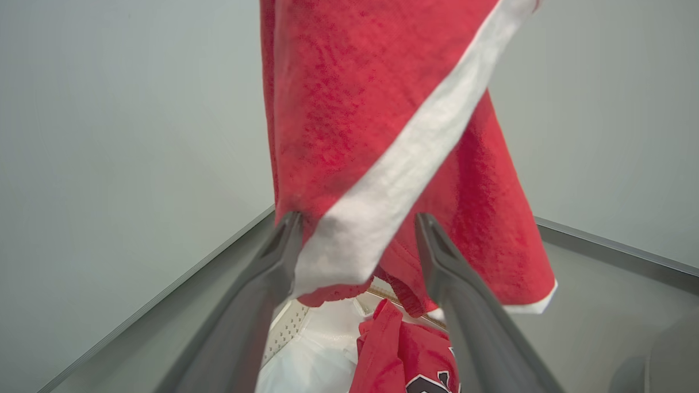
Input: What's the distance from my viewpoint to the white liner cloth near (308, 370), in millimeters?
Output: about 432 millimeters
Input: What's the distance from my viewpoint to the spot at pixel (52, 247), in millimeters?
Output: about 381 millimeters
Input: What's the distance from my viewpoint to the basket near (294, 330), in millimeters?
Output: about 464 millimeters
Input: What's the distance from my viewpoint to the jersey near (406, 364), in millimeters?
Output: about 330 millimeters
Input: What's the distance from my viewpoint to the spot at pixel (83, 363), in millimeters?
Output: about 465 millimeters
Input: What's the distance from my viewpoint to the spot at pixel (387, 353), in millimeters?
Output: about 348 millimeters
